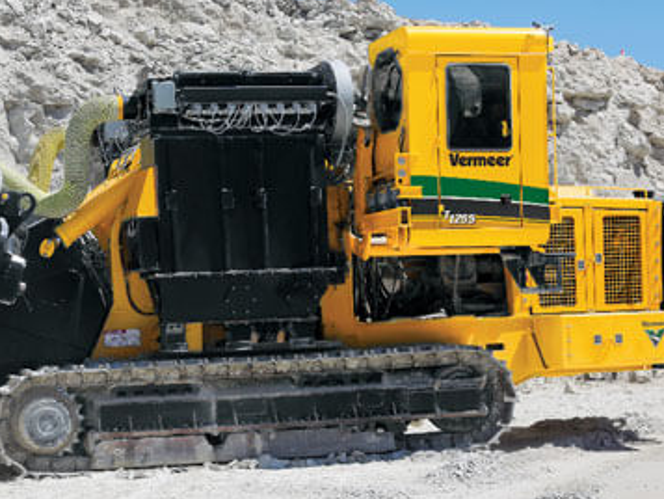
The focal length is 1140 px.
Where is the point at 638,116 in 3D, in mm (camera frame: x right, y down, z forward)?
(5704, -2464, 22167)

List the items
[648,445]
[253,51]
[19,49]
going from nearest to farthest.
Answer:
[648,445]
[19,49]
[253,51]

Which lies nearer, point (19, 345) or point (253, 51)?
point (19, 345)

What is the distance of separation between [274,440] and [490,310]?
7.36 feet

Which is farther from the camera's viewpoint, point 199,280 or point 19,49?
point 19,49

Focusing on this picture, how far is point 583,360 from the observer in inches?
389

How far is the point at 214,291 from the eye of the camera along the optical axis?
888cm

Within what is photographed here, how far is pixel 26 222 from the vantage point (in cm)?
853

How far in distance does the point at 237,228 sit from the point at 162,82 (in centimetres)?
125

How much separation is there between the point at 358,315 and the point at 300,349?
77 centimetres

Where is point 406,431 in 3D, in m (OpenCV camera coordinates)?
(0.64, 1.57, 9.90)

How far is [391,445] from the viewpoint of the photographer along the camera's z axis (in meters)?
9.19

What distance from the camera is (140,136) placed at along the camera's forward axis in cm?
907

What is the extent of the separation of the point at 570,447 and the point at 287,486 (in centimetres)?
325

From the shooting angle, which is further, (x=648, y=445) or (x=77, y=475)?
(x=648, y=445)

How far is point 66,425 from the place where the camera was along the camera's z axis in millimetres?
8369

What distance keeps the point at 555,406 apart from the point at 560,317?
13.3ft

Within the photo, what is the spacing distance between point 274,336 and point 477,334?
69.3 inches

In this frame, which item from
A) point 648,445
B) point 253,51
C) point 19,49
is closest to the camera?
point 648,445

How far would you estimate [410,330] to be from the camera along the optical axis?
9.63m

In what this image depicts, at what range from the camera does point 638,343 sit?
1016 cm

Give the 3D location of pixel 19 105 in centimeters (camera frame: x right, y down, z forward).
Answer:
(-410, -190, 1486)

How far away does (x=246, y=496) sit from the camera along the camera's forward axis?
744 centimetres
